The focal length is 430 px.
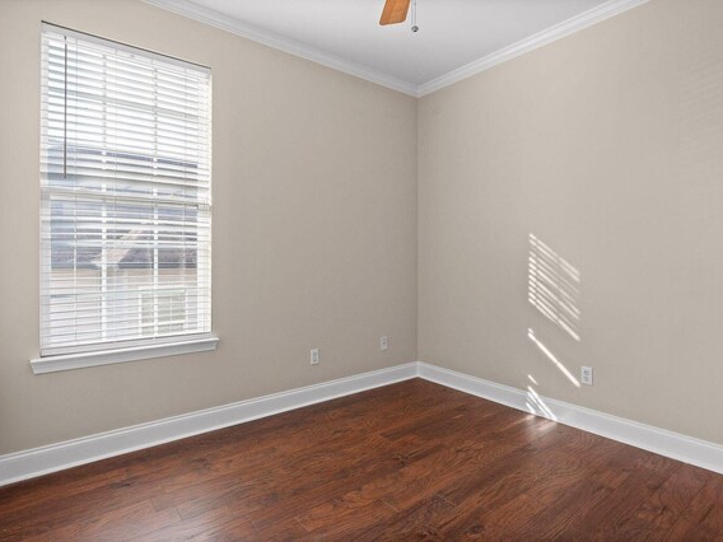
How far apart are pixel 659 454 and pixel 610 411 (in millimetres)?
358

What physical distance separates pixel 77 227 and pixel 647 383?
3588 millimetres

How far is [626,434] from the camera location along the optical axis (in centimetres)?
277

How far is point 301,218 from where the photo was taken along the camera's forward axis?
11.4 feet

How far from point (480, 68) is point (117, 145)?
2.83 metres

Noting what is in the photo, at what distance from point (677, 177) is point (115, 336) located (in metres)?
3.53

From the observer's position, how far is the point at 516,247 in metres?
3.44

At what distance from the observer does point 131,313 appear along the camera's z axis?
109 inches

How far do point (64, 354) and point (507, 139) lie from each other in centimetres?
340

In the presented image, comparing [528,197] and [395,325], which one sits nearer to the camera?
[528,197]

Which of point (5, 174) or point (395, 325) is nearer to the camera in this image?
point (5, 174)

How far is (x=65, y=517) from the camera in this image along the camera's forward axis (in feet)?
6.70

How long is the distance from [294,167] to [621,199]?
7.65 feet

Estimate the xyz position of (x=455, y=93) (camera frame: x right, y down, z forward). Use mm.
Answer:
(846, -1601, 3893)

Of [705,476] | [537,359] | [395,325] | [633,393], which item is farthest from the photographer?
[395,325]

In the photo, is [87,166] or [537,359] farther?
[537,359]

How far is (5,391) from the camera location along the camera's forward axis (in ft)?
7.78

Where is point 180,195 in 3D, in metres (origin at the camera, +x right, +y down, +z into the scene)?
(-1.21, -0.51, 2.94)

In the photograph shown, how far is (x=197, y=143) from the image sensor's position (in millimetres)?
3006

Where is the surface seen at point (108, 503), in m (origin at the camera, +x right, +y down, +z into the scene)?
(-1.23, 1.13, 2.15)

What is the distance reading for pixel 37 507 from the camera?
2127mm

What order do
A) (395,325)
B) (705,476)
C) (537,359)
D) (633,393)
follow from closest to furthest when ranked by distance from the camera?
(705,476), (633,393), (537,359), (395,325)

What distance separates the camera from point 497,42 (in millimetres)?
3321
